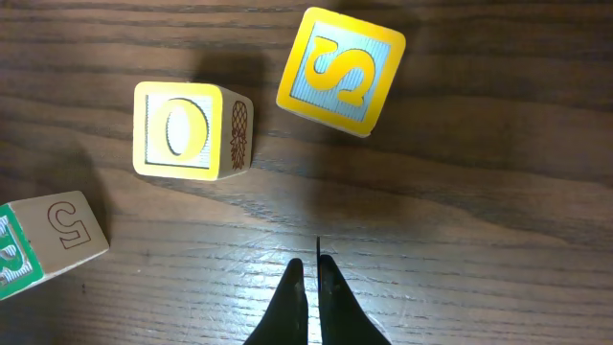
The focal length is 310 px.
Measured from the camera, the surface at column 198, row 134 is 95 millimeters away.
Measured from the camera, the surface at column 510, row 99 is 108 millimeters away.
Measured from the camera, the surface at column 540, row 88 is 107 millimeters away.
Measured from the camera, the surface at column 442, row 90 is 112 millimeters away.
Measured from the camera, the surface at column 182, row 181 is 130 millimeters away.
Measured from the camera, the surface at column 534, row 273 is 112 millimeters away.
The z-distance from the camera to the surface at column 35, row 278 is 110 millimeters.
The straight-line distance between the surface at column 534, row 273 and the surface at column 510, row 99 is 64 millimeters.
